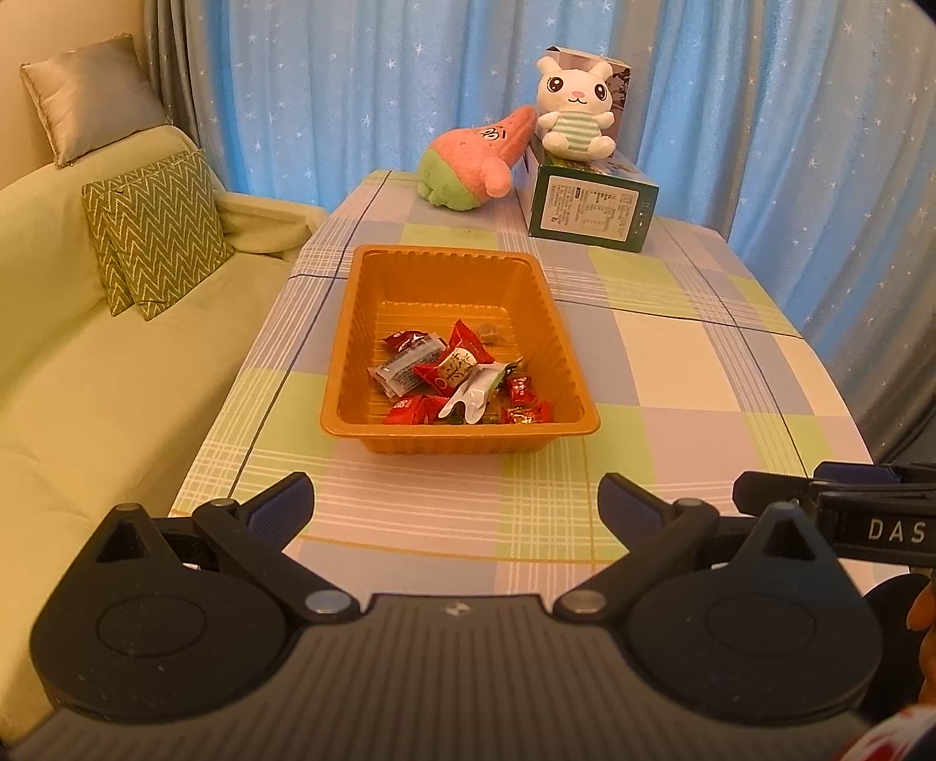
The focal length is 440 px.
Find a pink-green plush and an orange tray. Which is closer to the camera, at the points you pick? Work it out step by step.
Pink-green plush: at (466, 167), depth: about 66.7 cm
Orange tray: at (398, 286), depth: about 51.2 cm
Depths: 51.2 < 66.7
Closer: orange tray
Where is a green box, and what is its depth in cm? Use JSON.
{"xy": [602, 202], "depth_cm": 63.8}
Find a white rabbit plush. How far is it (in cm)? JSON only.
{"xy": [573, 99], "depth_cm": 56.9}
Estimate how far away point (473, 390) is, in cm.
39.8
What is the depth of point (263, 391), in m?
0.41
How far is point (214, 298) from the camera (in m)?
1.04
